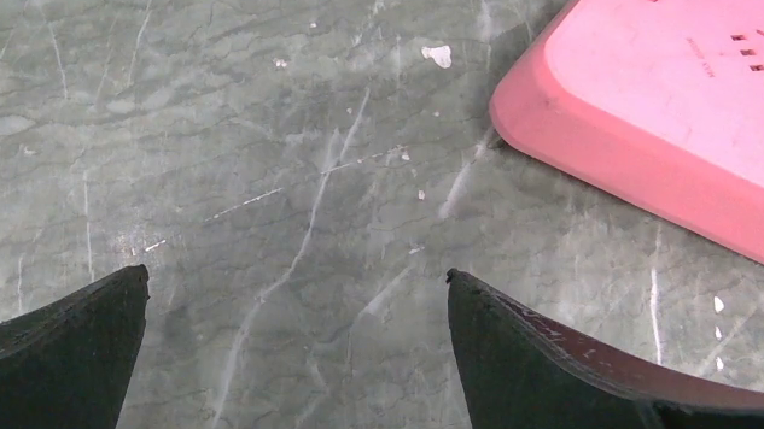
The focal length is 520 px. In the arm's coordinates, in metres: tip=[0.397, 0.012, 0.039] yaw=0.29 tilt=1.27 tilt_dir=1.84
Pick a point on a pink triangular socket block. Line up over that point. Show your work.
Pink triangular socket block: at (665, 95)
Spot straight below the gripper: (294, 299)
Offset right in the picture ≈ 0.111 m
Offset up in the picture ≈ 0.054 m
Picture right, in the arm's axes = (cos(yaw), sin(yaw)) = (cos(0.29), sin(0.29)) = (0.958, 0.286)
Picture up, in the arm's axes = (-sin(yaw), cos(yaw)) = (-0.286, 0.958)
Move = offset right × picture right + offset up × picture up = 0.111 × (0.958, 0.286) + 0.054 × (-0.286, 0.958) = (0.091, 0.083) m
Target = tip + move = (0.397, 0.012) + (0.091, 0.083) = (0.488, 0.095) m
Length of the move = √(0.091² + 0.083²) = 0.123 m
Lined up before moving (within 0.02 m)? 0.123 ≥ 0.02, so no
